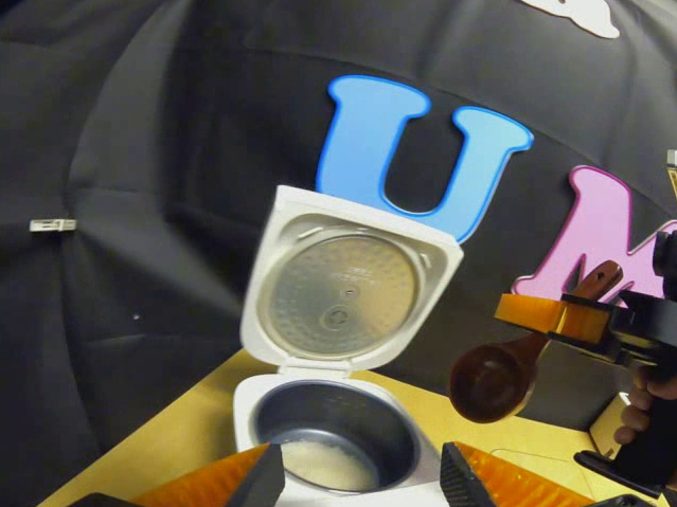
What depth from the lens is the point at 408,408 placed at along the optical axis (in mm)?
627

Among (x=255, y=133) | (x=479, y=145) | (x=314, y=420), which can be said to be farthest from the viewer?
(x=255, y=133)

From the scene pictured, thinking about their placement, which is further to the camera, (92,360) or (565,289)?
(92,360)

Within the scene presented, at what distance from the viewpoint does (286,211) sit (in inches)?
12.45

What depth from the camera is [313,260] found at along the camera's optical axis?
0.361m

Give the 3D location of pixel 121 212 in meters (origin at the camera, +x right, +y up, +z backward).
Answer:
(-0.453, 0.114, -0.605)

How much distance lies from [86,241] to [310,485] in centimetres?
65.4

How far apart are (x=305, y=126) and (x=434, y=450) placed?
0.581 meters

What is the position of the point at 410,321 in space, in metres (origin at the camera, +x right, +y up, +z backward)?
(0.095, -0.101, -0.434)

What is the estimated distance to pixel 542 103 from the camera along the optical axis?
0.428 m

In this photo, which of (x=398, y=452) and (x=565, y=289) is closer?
(x=398, y=452)

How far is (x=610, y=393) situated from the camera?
0.561 m

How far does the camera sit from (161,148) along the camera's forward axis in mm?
612

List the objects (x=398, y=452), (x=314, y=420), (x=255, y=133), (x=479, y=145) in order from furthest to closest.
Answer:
(x=255, y=133)
(x=479, y=145)
(x=314, y=420)
(x=398, y=452)

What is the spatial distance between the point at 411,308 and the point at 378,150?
0.291 metres

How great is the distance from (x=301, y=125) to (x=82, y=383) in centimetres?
78.9

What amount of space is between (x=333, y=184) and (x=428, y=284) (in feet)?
0.862

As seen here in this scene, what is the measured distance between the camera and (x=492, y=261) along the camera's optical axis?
1.769 ft

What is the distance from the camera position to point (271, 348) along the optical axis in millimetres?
395

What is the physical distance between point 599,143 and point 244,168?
625 millimetres

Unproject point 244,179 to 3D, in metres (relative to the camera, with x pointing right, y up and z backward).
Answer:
(-0.176, 0.161, -0.609)

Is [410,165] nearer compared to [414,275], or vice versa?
[414,275]

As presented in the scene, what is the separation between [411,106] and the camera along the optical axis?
1.605 feet
